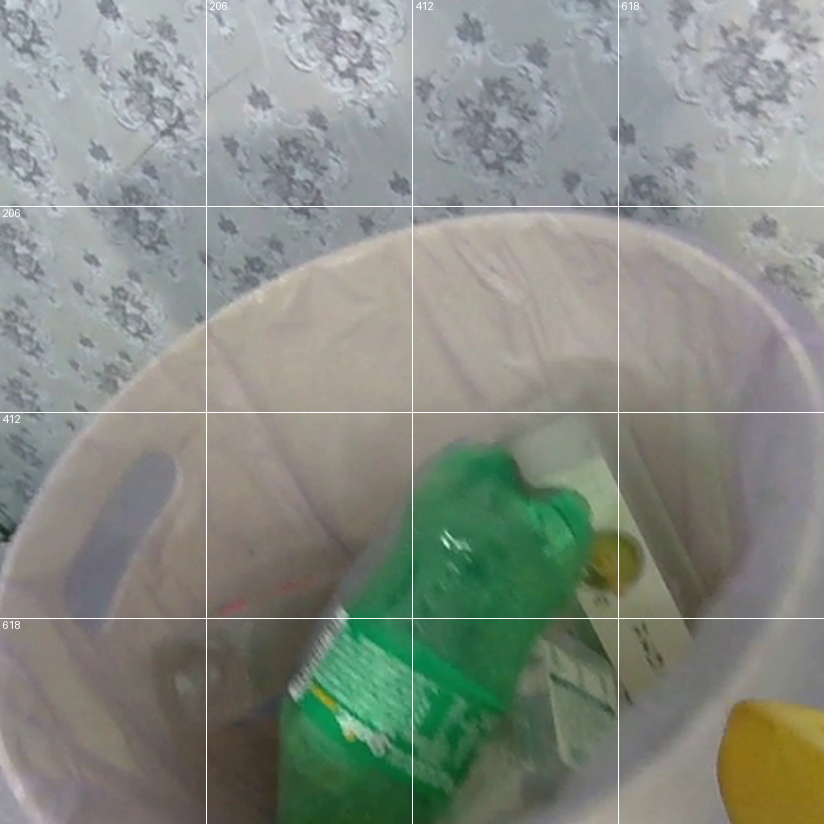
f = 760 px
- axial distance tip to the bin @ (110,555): 192 mm
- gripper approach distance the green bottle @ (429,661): 101 mm
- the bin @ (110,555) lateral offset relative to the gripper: 95 mm left
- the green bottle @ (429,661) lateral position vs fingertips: 24 mm right
